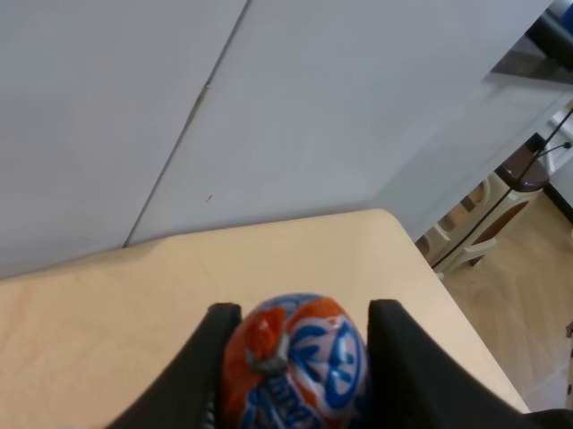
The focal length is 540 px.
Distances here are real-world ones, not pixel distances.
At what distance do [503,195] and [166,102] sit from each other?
54.75 inches

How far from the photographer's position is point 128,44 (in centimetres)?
37.9

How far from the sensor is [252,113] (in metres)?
0.512

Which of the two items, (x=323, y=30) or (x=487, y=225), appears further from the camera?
(x=487, y=225)

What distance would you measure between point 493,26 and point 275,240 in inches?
13.87

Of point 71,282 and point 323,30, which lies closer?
point 323,30

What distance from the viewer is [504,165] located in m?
1.609

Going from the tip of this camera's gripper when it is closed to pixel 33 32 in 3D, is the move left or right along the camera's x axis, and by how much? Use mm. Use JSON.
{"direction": "left", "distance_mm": 159}

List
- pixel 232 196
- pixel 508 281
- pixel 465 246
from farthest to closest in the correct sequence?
1. pixel 508 281
2. pixel 465 246
3. pixel 232 196

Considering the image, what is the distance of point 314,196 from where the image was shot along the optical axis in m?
0.728

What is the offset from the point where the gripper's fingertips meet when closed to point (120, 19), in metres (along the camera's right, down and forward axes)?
(-0.114, -0.156, 0.240)

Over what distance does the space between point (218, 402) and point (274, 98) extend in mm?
444

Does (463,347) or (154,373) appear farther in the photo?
(463,347)

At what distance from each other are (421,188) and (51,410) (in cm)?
71.9

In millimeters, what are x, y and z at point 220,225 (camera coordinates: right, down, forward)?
(-82, 12, 654)

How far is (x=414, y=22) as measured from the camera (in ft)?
1.748

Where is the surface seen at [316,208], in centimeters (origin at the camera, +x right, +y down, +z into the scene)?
(3.8, -0.9, 76.2)

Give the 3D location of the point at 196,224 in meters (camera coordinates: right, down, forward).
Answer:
(-0.105, 0.011, 0.623)

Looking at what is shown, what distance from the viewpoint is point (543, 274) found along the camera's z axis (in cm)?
247.5

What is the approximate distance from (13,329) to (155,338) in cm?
11.9

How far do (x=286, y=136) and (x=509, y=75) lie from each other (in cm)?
40.8

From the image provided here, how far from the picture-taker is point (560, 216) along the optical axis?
9.761 feet

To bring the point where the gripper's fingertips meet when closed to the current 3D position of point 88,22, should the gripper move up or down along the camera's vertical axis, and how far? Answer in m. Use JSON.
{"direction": "up", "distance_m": 0.150}

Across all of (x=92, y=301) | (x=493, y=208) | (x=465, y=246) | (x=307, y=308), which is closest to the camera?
(x=307, y=308)

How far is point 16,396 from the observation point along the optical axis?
423 millimetres

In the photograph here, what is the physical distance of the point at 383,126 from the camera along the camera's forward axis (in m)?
0.671

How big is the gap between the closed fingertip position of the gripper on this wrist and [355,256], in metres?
0.626
